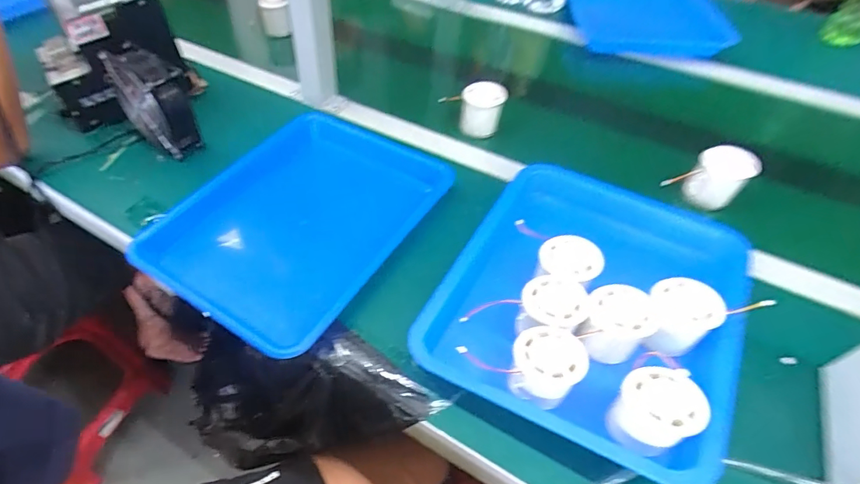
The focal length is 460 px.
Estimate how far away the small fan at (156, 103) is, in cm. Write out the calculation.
Edge pixels: (128, 47), (181, 159)
Actual size ≈ 17.6 cm
Size in pixels = √((181 − 128)² + (159 − 47)²) = 124 px
Distance = focal length × actual size / size in pixels = 460 × 17.6 / 124 = 65.3 cm
